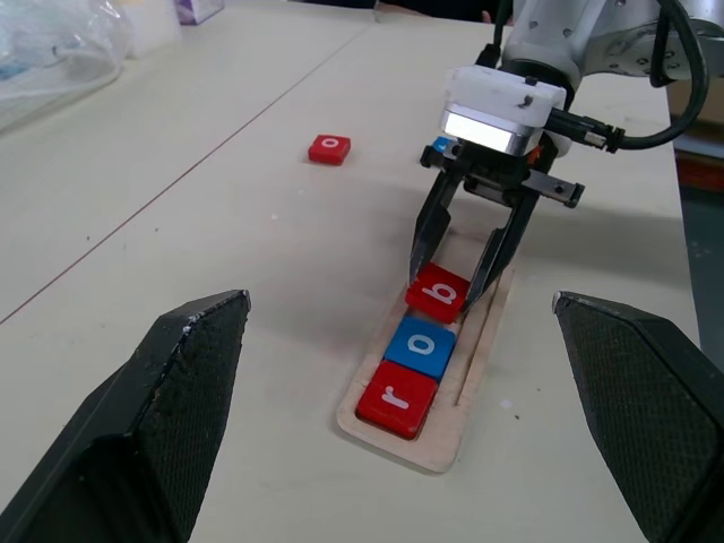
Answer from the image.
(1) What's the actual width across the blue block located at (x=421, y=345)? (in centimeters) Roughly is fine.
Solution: 3
